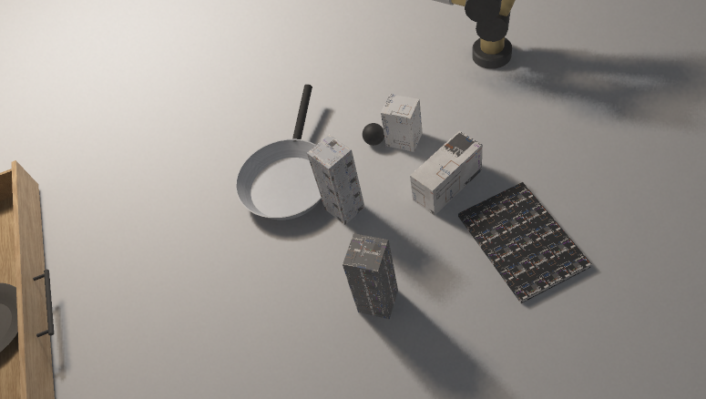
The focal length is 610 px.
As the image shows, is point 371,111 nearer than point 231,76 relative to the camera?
Yes

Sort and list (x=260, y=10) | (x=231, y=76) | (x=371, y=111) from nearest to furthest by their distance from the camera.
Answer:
1. (x=371, y=111)
2. (x=231, y=76)
3. (x=260, y=10)

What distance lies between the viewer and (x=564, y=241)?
130.8cm

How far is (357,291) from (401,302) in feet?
0.44

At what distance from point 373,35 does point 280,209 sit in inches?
25.41

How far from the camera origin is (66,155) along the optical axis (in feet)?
5.60

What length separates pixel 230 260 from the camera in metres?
1.42

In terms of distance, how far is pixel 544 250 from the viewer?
1.30 meters

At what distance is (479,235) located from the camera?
134.8cm

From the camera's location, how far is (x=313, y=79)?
1.74 metres

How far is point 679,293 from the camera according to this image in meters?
1.22

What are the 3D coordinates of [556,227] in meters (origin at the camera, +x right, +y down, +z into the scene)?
(0.441, 0.060, 1.331)

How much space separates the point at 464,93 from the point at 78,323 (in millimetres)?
1094

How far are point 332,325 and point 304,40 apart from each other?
0.93 m

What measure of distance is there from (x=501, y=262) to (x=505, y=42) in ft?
2.19

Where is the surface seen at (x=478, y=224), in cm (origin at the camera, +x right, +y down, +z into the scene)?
(28.0, 5.6, 136.4)

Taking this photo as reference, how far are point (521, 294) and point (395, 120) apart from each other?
49.6 centimetres

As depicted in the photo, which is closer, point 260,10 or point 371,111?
point 371,111

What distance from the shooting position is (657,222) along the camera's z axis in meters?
1.32

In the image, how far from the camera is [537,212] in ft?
4.46

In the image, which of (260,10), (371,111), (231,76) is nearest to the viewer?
(371,111)

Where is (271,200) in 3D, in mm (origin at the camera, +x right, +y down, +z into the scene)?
(-200, 3, 1502)
